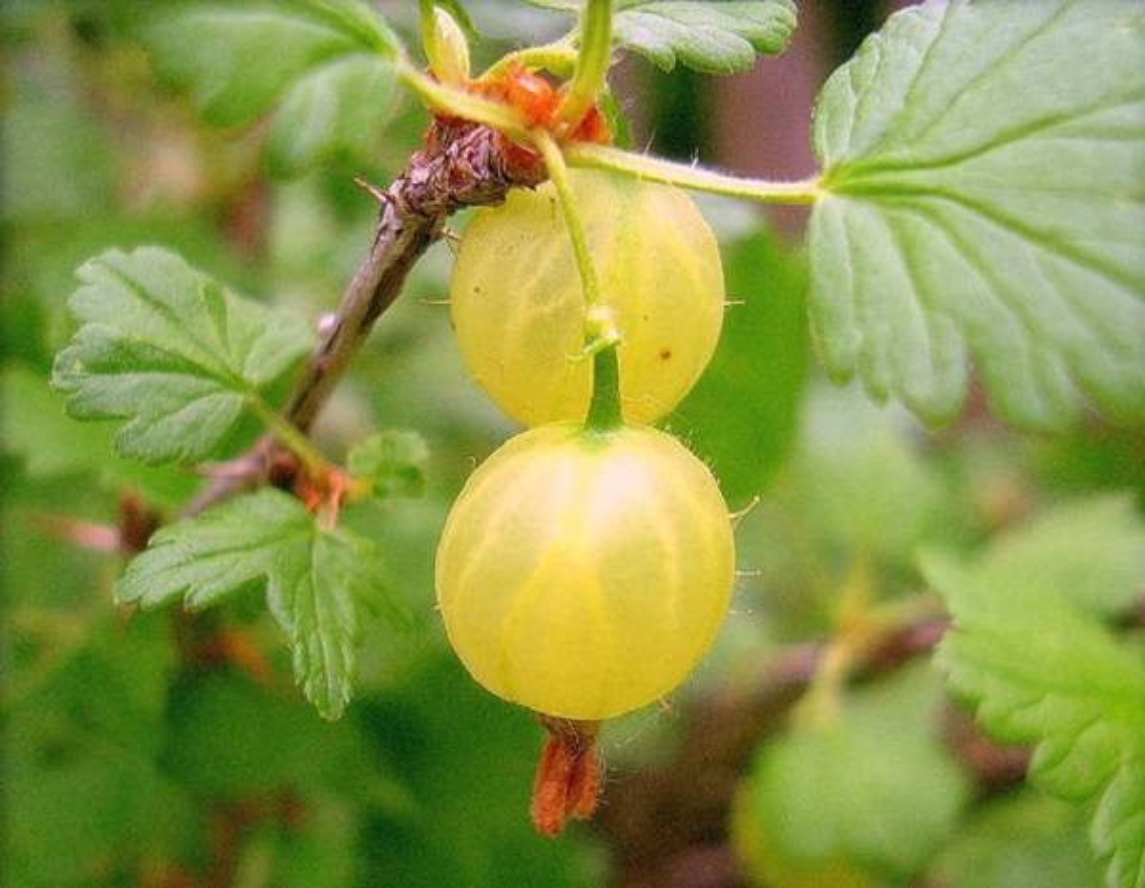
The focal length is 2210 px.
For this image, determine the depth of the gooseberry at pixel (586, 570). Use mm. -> 120 millimetres
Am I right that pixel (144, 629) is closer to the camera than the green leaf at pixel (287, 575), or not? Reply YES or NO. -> NO
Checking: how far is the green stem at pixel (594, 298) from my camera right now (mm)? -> 121 millimetres
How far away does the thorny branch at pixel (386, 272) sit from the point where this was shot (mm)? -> 133 millimetres
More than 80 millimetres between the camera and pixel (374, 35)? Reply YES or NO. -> YES
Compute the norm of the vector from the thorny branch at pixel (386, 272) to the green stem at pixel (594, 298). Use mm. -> 18 millimetres
